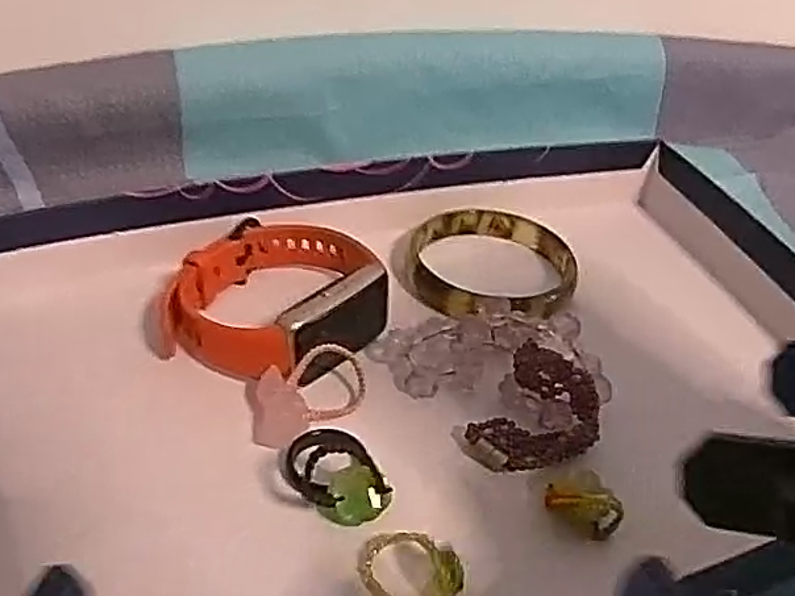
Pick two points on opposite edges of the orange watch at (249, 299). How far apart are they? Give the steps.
True span ≈ 6.7 cm
Edge pixels: (167, 288), (385, 317)
Span in pixels = √((385 - 167)² + (317 - 288)²) = 220 px
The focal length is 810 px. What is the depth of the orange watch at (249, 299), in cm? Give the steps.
Depth = focal length × true span / span in pixels = 810 × 6.7 / 220 = 24.7 cm
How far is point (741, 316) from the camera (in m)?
0.28
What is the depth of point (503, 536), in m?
0.20
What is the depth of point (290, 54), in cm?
34.4
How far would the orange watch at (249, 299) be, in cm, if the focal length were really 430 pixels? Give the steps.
Depth = focal length × true span / span in pixels = 430 × 6.7 / 220 = 13.1 cm
